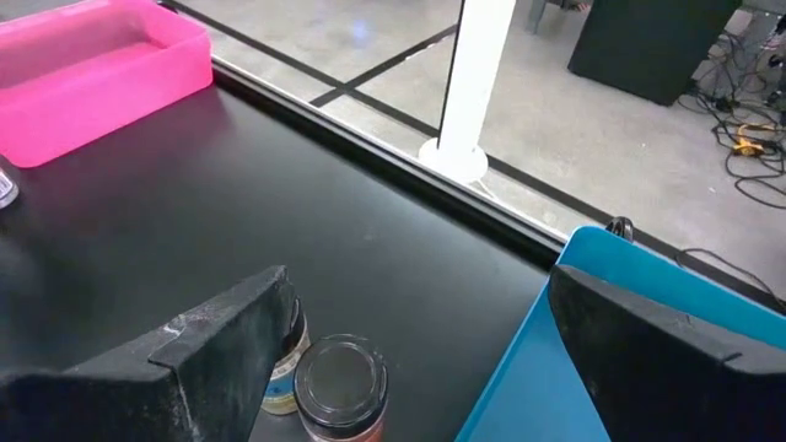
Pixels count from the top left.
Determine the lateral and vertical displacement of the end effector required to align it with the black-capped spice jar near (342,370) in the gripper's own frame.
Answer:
Left by 3.3 cm, then down by 7.5 cm
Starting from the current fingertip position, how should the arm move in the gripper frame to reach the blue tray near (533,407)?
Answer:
Right by 8.9 cm, then down by 16.4 cm, then forward by 11.8 cm
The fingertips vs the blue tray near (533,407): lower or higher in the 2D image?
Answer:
Higher
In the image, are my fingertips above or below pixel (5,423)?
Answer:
Above
